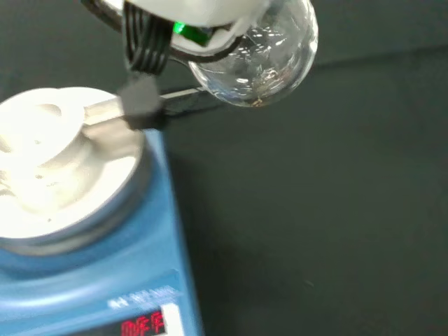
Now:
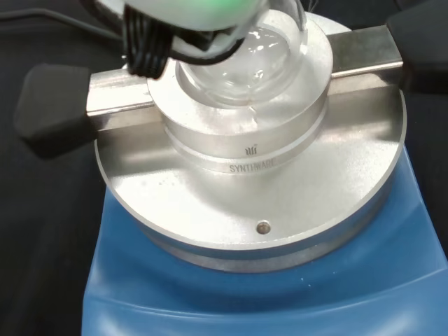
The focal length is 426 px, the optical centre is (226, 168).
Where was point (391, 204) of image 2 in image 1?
[148, 198]
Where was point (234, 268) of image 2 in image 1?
[43, 251]
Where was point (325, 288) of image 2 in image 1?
[100, 252]
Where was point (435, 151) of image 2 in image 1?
[213, 164]
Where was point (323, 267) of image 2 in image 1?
[101, 241]
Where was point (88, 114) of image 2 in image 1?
out of view
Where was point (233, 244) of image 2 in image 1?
[29, 232]
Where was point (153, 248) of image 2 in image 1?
out of view
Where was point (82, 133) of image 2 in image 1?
out of view
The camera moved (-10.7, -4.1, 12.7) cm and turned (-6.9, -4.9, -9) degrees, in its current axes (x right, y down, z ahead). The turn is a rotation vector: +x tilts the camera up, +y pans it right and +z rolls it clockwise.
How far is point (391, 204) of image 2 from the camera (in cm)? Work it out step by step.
In image 1: (148, 198)
Lens distortion: small
Corrected for the turn = (148, 198) rotated by (6.9, 4.9, 9) degrees = (185, 137)
Parallax in x = 185 - 391 = -206 px
Pixels from centre = 185 - 226 = -41 px
Depth = (focal length × move right - pixels from centre × move ahead) / parallax = (426 × (-10.7) - (-41) × 12.7) / (-206) = (-4558.2 - (-520.7)) / (-206) = -4037.5 / (-206) = 19.6 cm
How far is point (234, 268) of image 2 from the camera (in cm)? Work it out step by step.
In image 1: (43, 251)
Lens distortion: small
Corrected for the turn = (43, 251) rotated by (6.9, 4.9, 9) degrees = (80, 172)
Parallax in x = 80 - 234 = -154 px
Pixels from centre = 80 - 226 = -146 px
Depth = (focal length × move right - pixels from centre × move ahead) / parallax = (426 × (-10.7) - (-146) × 12.7) / (-154) = (-4558.2 - (-1854.2)) / (-154) = -2704 / (-154) = 17.6 cm
